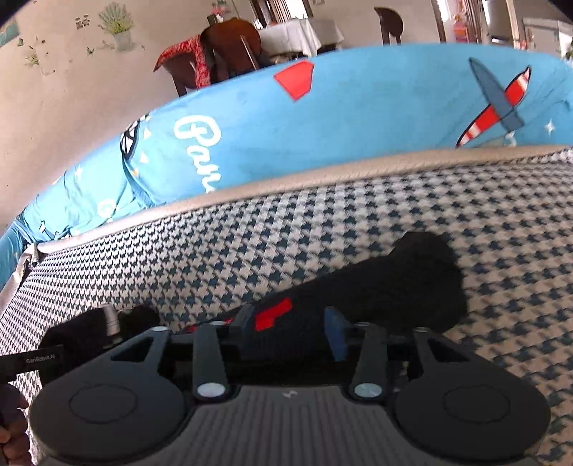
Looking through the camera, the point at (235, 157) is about 40 centimetres away.
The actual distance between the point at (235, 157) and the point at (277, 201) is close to 11 centimetres.
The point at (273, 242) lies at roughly 31 centimetres from the camera.
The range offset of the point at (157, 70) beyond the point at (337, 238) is 118 centimetres.
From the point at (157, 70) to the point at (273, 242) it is 199 centimetres.
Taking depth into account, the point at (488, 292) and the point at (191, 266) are 34 centimetres apart.
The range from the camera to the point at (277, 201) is 37 centimetres.
